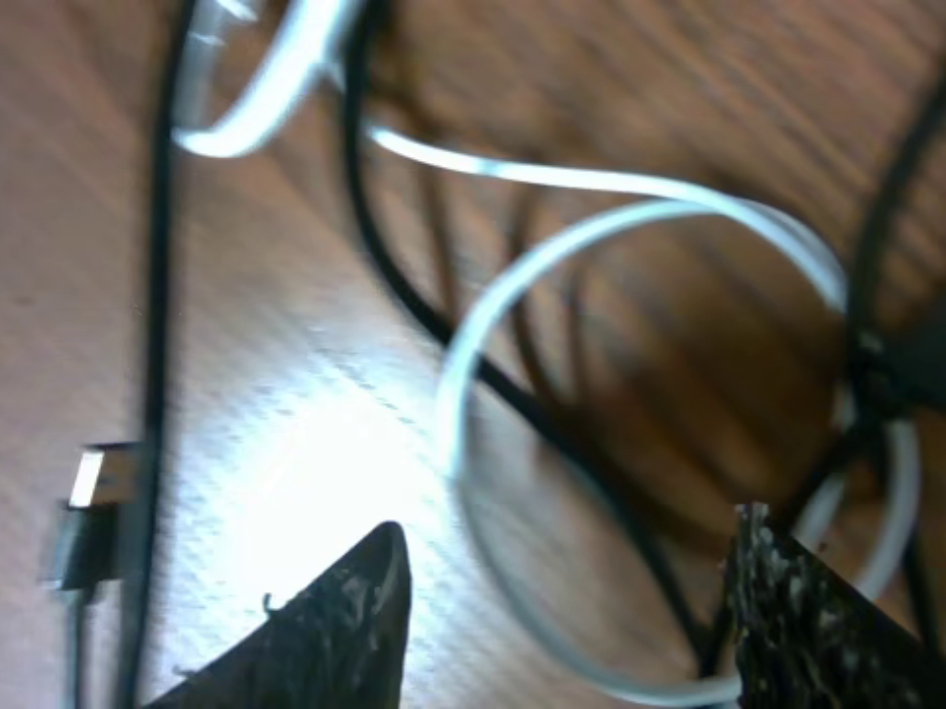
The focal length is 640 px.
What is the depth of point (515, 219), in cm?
12.5
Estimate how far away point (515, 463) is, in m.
0.129
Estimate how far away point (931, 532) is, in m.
0.122
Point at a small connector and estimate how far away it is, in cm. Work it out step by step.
Location: (83, 552)
Opposite edges: (77, 590), (108, 446)
Apparent size = sqrt((108 - 77)^2 + (590 - 446)^2) = 147 px
True size ≈ 3.2 cm
Distance = focal length * true size / apparent size = 640 * 3.2 / 147 = 13.9 cm
